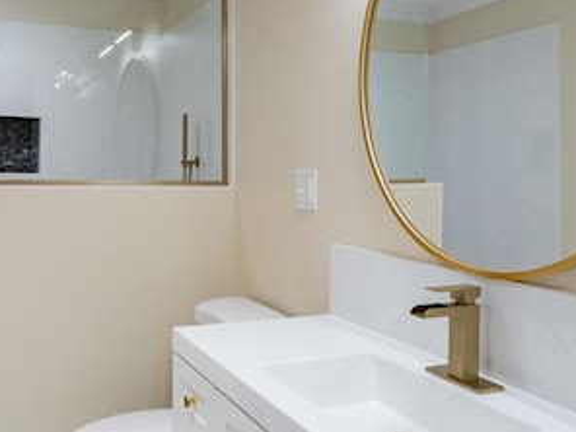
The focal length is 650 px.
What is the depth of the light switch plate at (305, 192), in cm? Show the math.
Edges: (306, 168), (306, 211)
Real span ≈ 14.0 cm
Span in the image = 211 - 168 = 43 px
Depth = focal length * real span / span in the image = 650 * 14.0 / 43 = 211.6 cm
